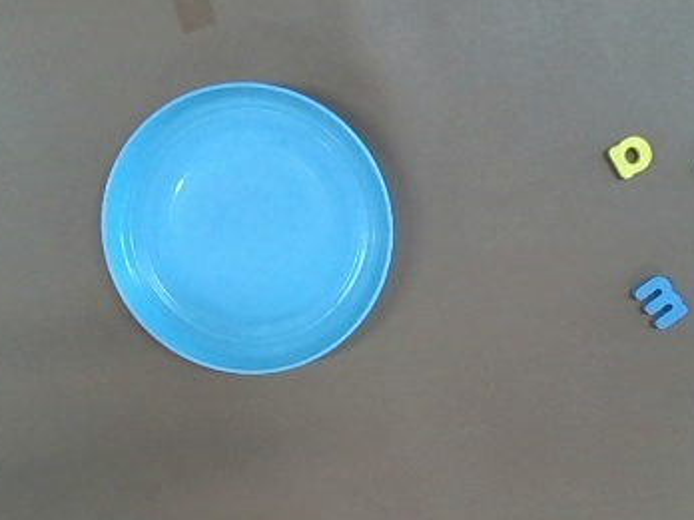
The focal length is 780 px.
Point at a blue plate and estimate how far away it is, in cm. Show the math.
Location: (248, 208)
Edges: (102, 228), (391, 228)
Apparent size = 391 - 102 = 289 px
Actual size ≈ 19.7 cm
Depth = focal length · actual size / apparent size = 780 · 19.7 / 289 = 53.2 cm
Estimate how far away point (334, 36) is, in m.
0.511
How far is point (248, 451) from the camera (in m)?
0.587
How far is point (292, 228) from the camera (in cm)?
53.8
